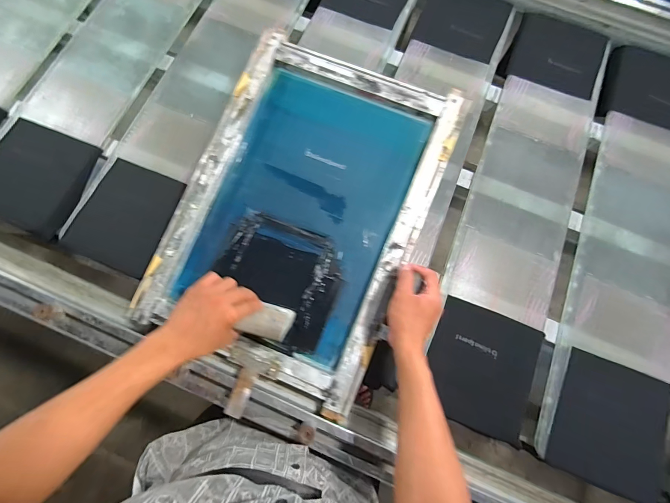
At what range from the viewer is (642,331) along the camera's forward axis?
1.946 feet

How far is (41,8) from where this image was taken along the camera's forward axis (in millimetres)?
698

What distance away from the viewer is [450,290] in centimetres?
61.2

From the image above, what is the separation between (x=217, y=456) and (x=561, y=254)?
2.131ft

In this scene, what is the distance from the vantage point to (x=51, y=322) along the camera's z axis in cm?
52.8

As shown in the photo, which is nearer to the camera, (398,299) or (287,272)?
(398,299)

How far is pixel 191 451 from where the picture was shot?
478 millimetres

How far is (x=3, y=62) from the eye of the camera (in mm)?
671

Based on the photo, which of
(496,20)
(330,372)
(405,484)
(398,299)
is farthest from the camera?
(496,20)

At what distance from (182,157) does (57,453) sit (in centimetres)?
50.1

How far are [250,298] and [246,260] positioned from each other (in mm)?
111

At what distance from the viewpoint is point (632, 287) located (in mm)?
596

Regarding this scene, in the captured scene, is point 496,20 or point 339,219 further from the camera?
point 496,20

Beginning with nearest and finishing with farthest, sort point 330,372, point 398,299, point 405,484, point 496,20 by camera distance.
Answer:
1. point 405,484
2. point 398,299
3. point 330,372
4. point 496,20

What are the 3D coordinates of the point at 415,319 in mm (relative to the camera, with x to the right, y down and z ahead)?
(110, 92, 468)

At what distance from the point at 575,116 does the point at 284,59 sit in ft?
1.921

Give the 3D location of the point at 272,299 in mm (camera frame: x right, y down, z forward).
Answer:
(-105, 79, 567)

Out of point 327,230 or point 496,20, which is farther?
point 496,20

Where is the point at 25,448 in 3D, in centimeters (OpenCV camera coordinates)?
(-28.4, 18.0, 31.6)

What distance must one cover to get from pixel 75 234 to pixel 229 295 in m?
0.359

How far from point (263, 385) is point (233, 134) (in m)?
0.425

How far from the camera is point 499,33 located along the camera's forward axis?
0.713 m

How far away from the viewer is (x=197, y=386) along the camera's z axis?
20.97 inches
